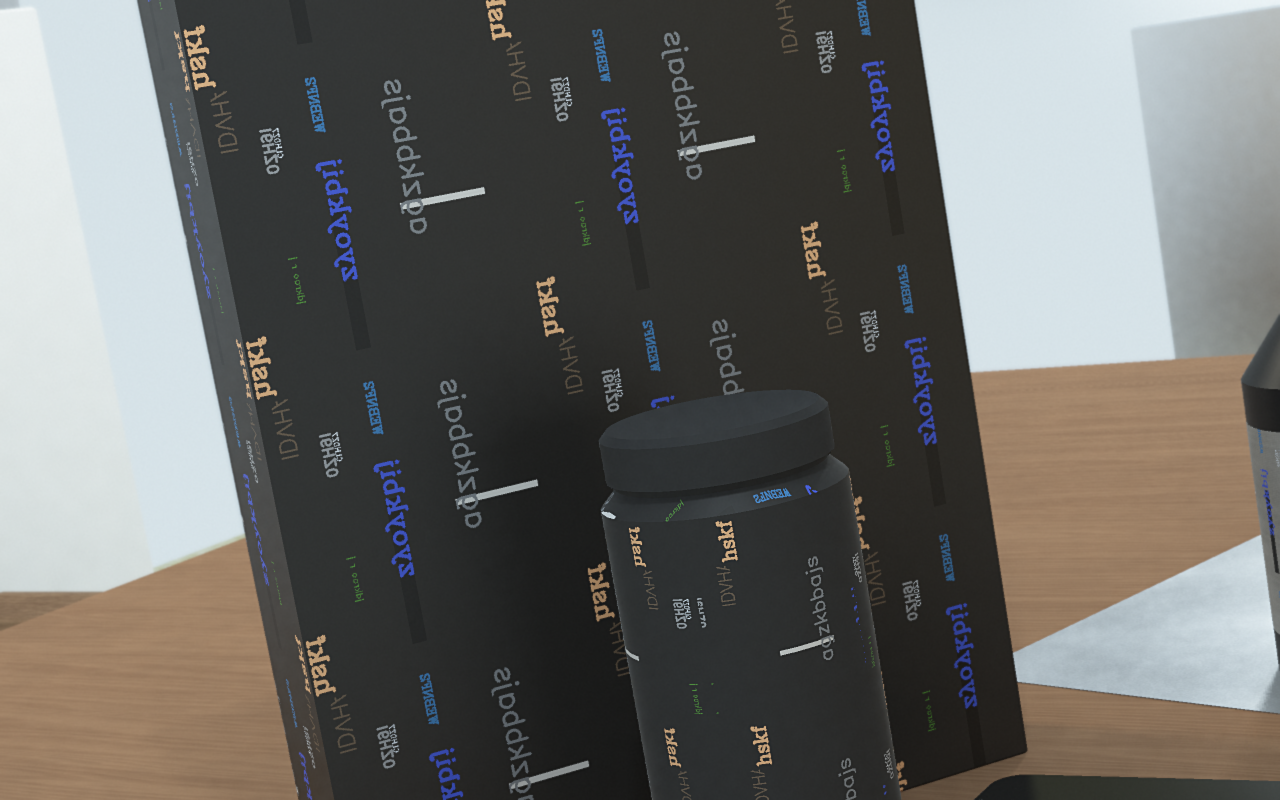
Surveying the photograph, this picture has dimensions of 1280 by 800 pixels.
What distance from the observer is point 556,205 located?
637mm

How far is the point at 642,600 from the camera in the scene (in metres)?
0.57

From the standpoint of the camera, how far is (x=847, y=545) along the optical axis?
569 mm

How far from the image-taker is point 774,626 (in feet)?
1.82

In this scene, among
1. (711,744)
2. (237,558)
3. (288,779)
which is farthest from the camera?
(237,558)

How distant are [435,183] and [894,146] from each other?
144 millimetres

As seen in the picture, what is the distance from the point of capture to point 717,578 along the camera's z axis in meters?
0.55

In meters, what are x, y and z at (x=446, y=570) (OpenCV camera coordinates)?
(-0.054, 0.048, 0.633)

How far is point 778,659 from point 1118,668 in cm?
25.9

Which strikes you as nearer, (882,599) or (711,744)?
(711,744)

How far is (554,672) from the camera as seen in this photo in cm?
64.7

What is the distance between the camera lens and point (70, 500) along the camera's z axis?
292.8 cm

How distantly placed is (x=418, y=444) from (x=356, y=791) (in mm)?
99

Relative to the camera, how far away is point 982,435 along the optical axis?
1.23 meters

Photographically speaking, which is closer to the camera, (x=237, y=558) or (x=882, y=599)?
(x=882, y=599)

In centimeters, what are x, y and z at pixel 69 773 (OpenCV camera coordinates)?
(-22.2, 14.6, 87.6)

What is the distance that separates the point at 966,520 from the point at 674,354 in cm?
11.1

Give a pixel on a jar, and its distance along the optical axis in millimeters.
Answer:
[745,602], 554 millimeters
